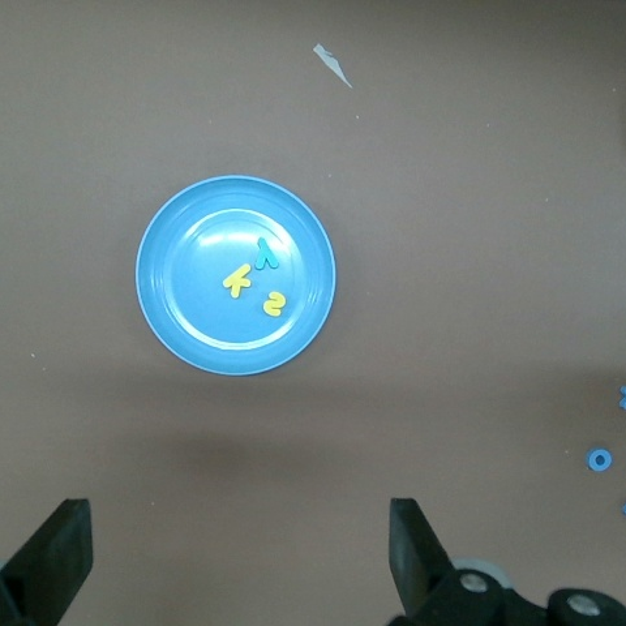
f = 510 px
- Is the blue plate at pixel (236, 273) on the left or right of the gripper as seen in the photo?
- For the blue plate at pixel (236, 273), it's left.
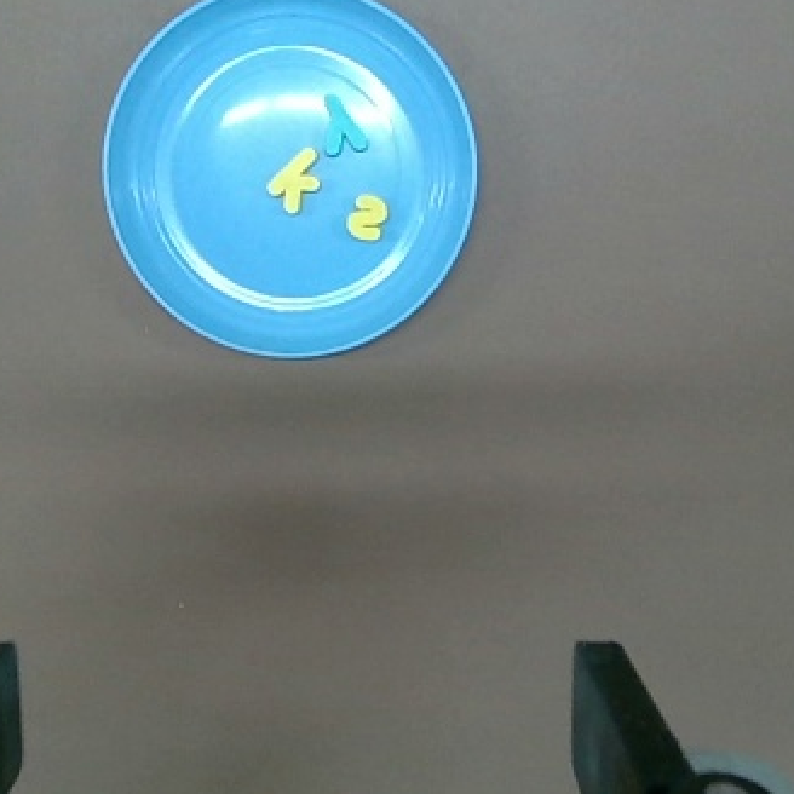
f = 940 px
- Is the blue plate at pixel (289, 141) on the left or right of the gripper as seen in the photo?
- For the blue plate at pixel (289, 141), it's left.
